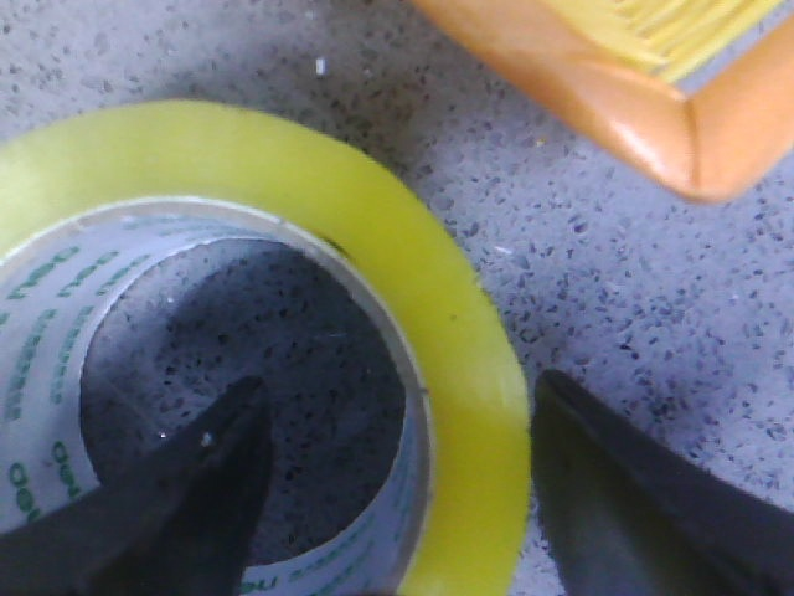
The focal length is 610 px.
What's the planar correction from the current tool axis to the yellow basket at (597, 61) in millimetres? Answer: 26 millimeters to the right, then 69 millimeters up
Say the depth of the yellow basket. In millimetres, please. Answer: 79 millimeters
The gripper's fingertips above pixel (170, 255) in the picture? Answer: no
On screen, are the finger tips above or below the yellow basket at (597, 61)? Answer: below
